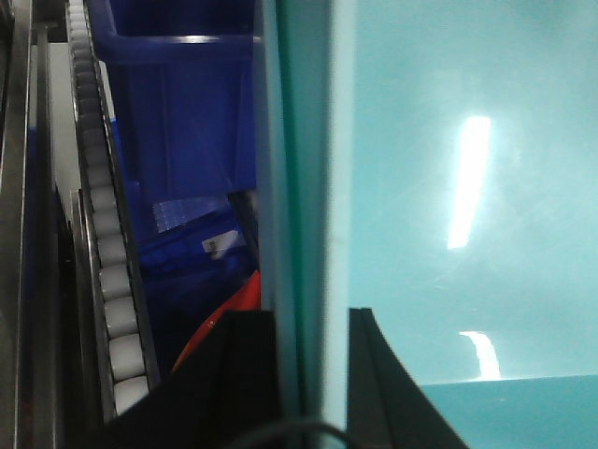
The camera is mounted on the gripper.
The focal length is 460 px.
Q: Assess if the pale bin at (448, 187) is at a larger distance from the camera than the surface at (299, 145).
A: Yes.
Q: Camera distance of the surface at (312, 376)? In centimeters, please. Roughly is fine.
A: The depth of the surface at (312, 376) is 8 centimeters.
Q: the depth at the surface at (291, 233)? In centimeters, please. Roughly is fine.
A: The estimated depth of the surface at (291, 233) from the camera is 11 centimeters.
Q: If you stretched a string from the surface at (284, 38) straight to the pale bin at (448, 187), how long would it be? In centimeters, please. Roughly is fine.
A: The real-world distance between the surface at (284, 38) and the pale bin at (448, 187) is approximately 10 centimeters.
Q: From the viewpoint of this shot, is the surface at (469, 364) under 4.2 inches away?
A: No.
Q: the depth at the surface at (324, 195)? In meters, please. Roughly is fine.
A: The surface at (324, 195) is at a depth of 0.09 meters.
